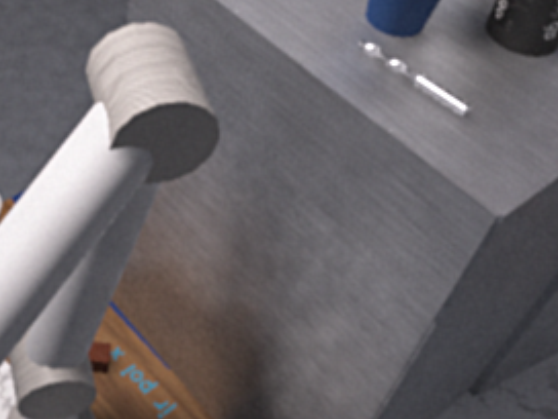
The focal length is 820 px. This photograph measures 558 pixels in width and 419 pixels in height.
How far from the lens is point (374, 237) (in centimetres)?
68.7

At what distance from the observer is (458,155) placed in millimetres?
622

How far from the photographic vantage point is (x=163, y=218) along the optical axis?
934 mm

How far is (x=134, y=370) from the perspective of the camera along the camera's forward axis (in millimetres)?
1089

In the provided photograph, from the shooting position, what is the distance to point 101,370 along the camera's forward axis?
1071 millimetres

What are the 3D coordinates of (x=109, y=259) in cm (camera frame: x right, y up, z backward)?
(-14.7, -4.4, -70.7)

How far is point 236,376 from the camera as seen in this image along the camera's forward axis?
97.0 centimetres

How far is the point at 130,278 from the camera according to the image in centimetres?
107.2

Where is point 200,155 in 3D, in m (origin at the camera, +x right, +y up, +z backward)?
(-0.060, 0.041, -0.622)

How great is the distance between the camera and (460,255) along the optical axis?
629 millimetres

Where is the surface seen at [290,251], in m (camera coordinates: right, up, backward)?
(0.009, -0.039, -0.781)

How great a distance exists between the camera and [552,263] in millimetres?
910
